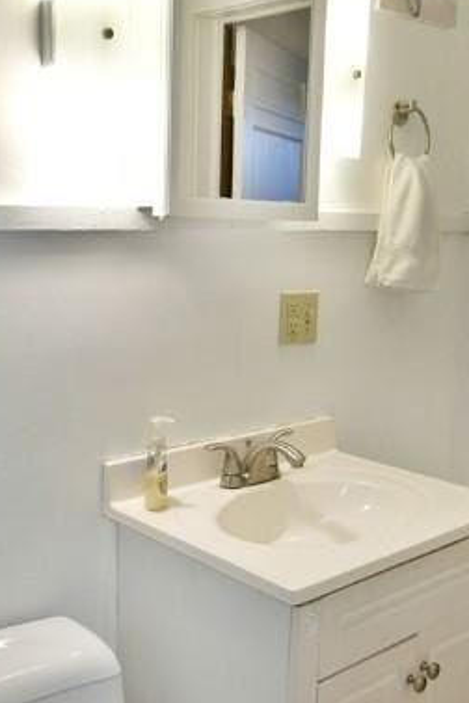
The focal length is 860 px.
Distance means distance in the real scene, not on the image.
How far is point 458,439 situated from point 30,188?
4.58 feet

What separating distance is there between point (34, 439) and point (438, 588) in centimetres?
73

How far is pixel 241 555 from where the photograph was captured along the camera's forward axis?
1.32 metres

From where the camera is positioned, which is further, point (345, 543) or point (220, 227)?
point (220, 227)

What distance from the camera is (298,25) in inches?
65.1

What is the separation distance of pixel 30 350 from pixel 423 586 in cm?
76

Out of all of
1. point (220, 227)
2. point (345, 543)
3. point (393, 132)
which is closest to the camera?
point (345, 543)

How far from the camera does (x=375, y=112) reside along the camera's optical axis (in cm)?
194

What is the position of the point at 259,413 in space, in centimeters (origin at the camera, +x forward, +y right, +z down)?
(180, 5, 13)

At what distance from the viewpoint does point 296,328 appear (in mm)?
1837

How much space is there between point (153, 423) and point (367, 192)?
0.76 meters

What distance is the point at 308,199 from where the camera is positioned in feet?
5.61

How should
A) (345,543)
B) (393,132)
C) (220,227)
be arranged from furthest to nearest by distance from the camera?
(393,132)
(220,227)
(345,543)

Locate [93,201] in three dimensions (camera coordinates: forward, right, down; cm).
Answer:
(145, -24, -25)

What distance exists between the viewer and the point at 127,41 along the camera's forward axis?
1447 mm

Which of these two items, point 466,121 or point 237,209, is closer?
point 237,209

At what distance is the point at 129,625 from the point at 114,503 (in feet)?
0.76

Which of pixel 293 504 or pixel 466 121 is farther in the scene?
pixel 466 121

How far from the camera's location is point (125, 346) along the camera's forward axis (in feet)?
5.08

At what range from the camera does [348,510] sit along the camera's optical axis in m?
1.73

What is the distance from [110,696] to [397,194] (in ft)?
3.93

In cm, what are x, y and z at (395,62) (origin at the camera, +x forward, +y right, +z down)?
(197, 36, -65)

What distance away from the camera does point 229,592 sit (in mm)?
1320
